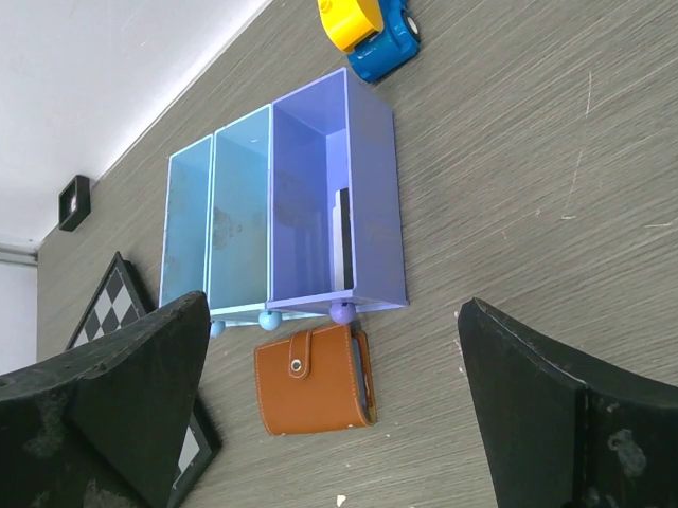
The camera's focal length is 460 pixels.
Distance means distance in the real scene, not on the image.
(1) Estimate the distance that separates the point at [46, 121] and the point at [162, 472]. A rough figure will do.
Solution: 0.67 meters
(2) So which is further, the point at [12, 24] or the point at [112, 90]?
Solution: the point at [112, 90]
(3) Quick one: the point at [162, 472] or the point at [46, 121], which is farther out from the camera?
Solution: the point at [46, 121]
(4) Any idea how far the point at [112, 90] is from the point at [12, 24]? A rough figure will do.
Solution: 0.13 meters
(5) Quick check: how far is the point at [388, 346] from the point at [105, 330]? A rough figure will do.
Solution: 0.42 meters
